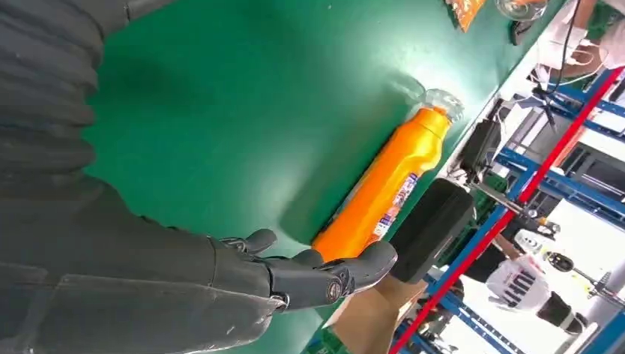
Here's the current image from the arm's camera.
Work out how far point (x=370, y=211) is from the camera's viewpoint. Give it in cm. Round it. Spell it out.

Forty-four centimetres

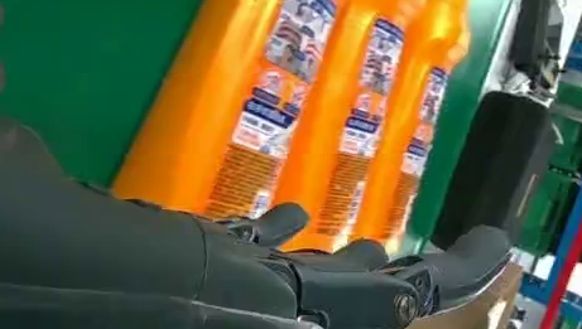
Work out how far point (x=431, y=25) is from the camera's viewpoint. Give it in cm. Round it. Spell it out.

Forty-six centimetres

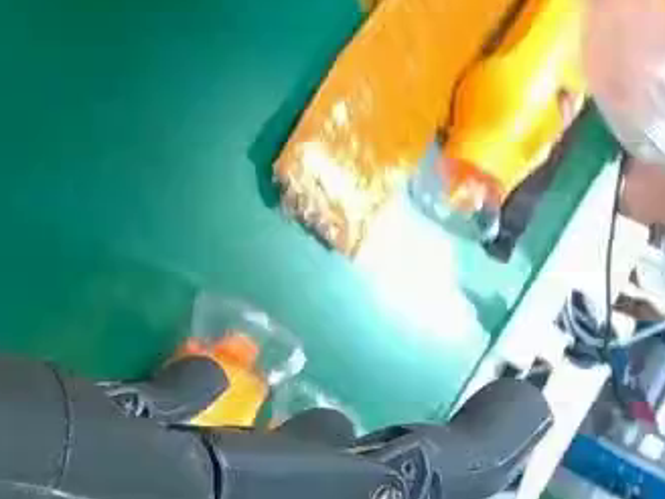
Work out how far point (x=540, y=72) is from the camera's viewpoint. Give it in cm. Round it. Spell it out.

Fifty-three centimetres

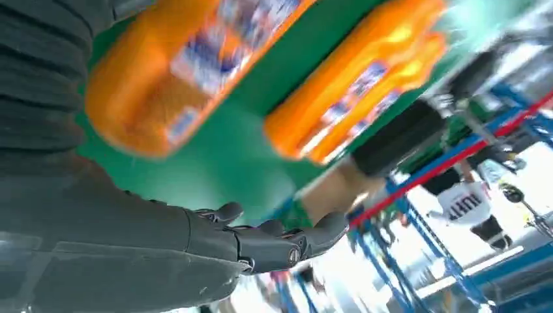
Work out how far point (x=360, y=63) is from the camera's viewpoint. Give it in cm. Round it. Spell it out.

Thirty-four centimetres

